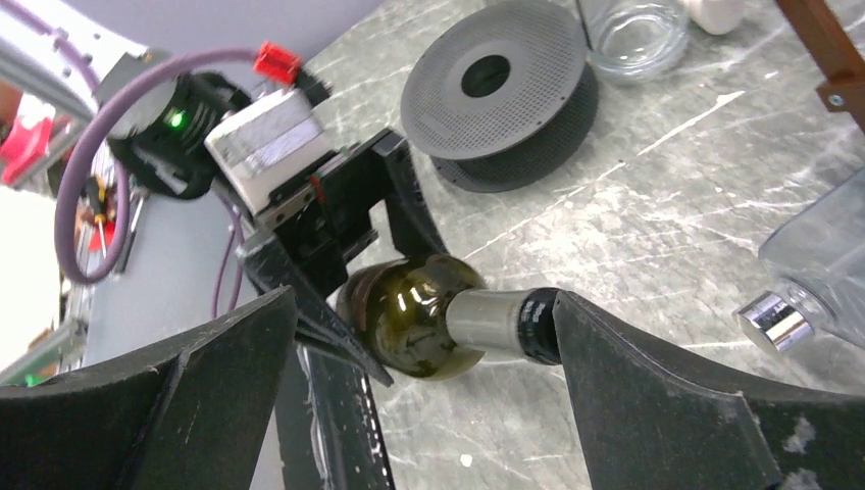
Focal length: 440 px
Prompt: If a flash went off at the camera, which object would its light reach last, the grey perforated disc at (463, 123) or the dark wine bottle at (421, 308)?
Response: The grey perforated disc

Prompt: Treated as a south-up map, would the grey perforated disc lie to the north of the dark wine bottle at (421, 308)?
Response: No

